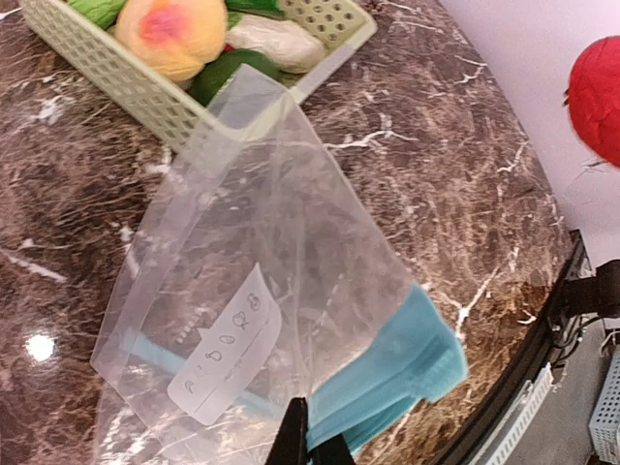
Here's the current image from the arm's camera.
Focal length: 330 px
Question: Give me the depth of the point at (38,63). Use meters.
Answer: 0.205

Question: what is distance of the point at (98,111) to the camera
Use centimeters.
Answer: 22.4

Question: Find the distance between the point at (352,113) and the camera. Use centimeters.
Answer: 33.2

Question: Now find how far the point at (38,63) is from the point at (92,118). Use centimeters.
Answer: 9.2

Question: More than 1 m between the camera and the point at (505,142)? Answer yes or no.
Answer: no

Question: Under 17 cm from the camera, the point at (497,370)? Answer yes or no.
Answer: no

